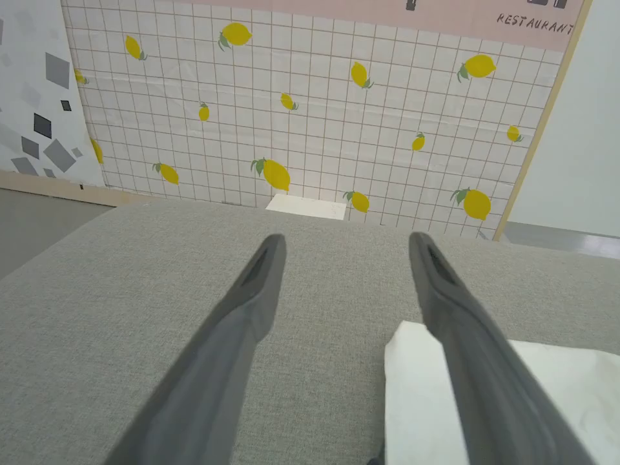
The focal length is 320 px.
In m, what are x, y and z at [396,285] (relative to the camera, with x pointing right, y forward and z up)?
(0.087, 0.315, -0.053)

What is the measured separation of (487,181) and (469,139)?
13.5 cm

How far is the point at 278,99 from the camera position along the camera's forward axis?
32.70 inches

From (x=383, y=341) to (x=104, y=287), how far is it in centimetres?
25.9

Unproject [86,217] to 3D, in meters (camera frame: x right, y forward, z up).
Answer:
(-0.732, 1.077, 0.051)

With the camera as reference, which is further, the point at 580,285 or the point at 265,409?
the point at 580,285

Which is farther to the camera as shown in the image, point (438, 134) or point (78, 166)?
point (78, 166)

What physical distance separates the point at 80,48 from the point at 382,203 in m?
0.933

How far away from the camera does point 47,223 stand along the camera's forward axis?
3.432ft

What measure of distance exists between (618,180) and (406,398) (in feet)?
3.951

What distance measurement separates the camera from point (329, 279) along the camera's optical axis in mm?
322

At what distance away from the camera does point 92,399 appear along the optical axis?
0.702ft

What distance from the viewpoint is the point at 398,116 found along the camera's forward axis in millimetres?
796

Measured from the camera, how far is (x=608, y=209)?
3.193 feet

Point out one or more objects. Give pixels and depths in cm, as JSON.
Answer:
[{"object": "lemon-patterned tiled panel", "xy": [310, 97], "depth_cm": 81.3}]

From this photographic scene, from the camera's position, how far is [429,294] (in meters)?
0.092

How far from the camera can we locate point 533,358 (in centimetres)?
24.0

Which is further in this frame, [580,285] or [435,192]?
[435,192]
